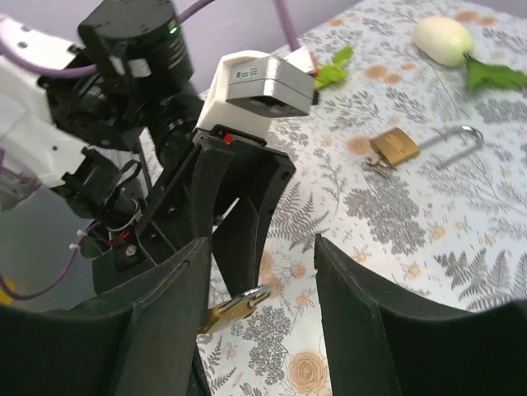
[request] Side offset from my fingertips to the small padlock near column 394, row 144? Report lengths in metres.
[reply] 0.18 m right.
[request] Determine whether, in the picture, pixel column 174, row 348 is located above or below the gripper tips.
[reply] Below.
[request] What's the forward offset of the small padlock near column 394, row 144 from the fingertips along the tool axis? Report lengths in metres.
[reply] 0.28 m.
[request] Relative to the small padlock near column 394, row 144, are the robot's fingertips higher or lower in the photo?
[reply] Lower.
